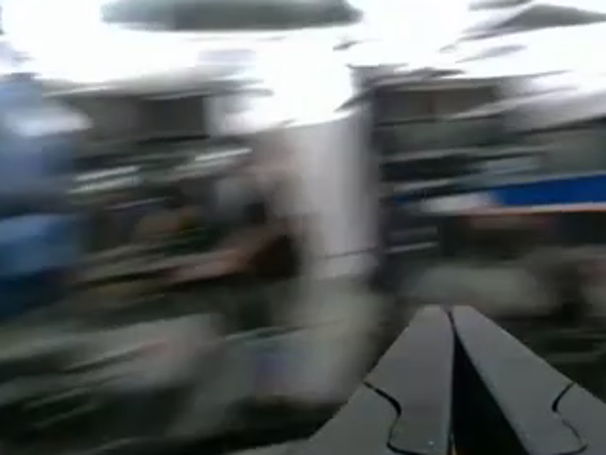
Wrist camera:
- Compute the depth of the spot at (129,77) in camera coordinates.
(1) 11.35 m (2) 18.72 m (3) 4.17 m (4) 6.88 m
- 3
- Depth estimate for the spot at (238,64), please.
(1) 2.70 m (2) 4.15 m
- 2
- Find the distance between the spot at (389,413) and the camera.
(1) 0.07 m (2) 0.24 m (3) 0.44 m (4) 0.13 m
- 1
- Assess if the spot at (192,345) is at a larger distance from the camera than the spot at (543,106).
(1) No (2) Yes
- 1
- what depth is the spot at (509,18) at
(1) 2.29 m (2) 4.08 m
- 2
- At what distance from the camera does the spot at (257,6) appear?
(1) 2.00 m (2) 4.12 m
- 2
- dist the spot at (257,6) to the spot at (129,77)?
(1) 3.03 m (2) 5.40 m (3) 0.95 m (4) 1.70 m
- 3
